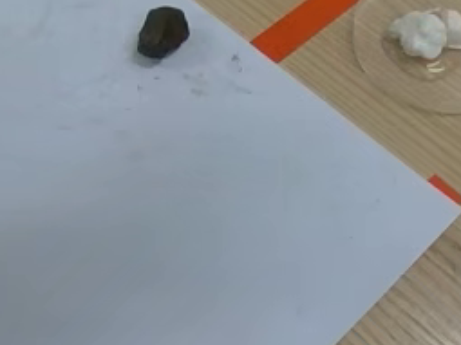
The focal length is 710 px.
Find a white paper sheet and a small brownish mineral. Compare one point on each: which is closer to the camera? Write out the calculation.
White paper sheet: at (178, 226), depth ≈ 31.0 cm
Small brownish mineral: at (165, 31), depth ≈ 34.3 cm
Depths: 31.0 < 34.3
Closer: white paper sheet
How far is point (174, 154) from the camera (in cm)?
32.7
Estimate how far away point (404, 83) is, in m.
0.354
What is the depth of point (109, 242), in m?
0.304
